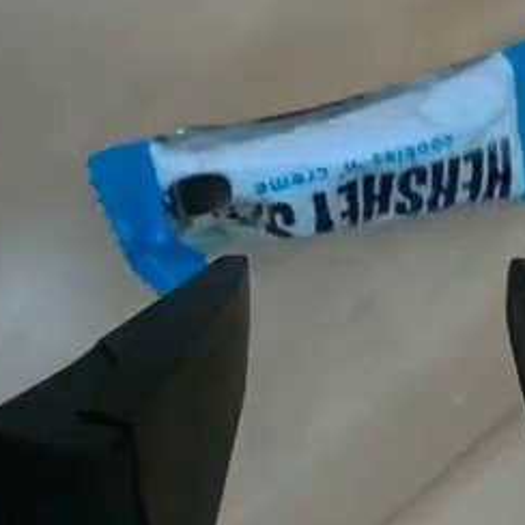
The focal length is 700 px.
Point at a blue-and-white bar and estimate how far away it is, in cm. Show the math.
Position in the image: (334, 175)
Edge pixels: (321, 105), (352, 226)
Size in pixels = √((352 − 321)² + (226 − 105)²) = 125 px
True size ≈ 2.4 cm
Depth = focal length × true size ÷ size in pixels = 700 × 2.4 ÷ 125 = 13.4 cm
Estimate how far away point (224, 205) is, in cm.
12.3
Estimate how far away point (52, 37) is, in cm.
12.8
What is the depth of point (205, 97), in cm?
13.7
